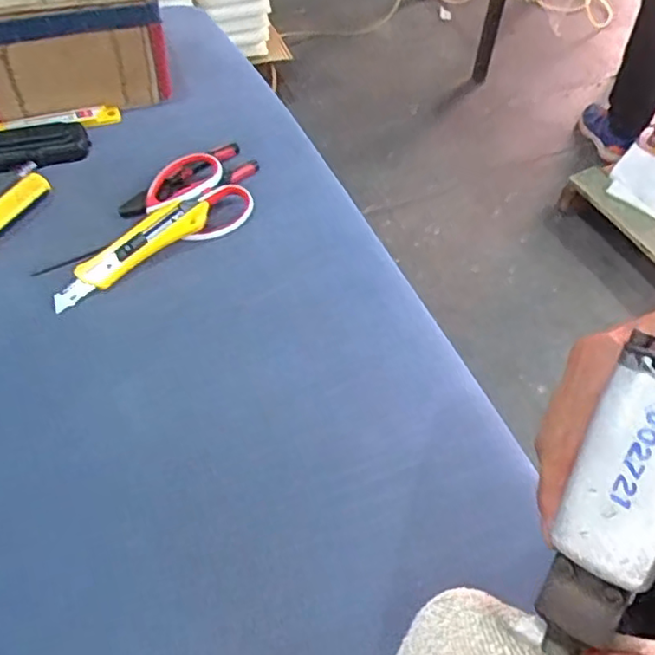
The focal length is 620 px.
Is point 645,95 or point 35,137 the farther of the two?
point 645,95

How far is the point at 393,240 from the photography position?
1.71 m

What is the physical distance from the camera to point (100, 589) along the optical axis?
431 millimetres

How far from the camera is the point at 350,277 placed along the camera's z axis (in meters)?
0.62

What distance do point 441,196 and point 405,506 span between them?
1.50m

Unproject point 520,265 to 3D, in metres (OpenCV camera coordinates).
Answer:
(0.510, -0.164, 1.642)

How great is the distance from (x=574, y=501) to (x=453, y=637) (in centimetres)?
8.6

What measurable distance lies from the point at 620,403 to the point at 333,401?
0.31 metres

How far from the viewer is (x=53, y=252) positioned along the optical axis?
616mm

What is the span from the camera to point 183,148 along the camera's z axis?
720mm

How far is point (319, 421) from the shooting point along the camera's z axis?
0.52 meters

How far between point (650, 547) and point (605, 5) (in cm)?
265.4

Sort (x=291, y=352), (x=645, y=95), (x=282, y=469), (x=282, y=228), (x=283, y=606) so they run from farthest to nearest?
(x=645, y=95) > (x=282, y=228) > (x=291, y=352) > (x=282, y=469) > (x=283, y=606)

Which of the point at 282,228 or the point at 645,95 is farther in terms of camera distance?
the point at 645,95

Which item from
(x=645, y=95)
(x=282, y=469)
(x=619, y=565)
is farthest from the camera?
(x=645, y=95)

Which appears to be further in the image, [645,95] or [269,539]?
[645,95]

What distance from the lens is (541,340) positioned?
1.52m

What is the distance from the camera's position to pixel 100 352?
0.55 meters

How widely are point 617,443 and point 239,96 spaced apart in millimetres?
674

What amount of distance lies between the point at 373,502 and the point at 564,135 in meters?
1.96

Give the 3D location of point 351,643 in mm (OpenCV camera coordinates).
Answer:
(16, 213, 428)

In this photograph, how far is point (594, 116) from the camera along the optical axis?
1.92 meters

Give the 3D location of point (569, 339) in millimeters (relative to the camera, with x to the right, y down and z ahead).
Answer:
(604, 29, 1553)
